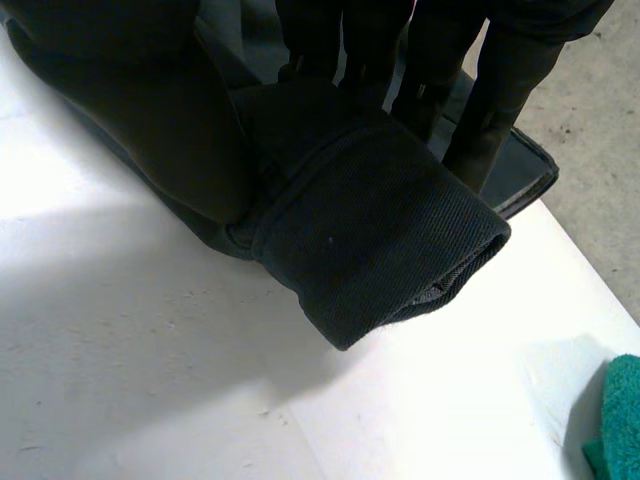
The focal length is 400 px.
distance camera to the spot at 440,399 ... 7.4 in
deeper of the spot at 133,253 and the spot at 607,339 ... The spot at 607,339
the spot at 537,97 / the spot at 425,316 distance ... 18.6 in
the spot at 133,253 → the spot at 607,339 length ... 17.7 in
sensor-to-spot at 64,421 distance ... 3.9 in
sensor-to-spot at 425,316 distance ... 8.5 in
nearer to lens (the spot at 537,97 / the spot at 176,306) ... The spot at 176,306
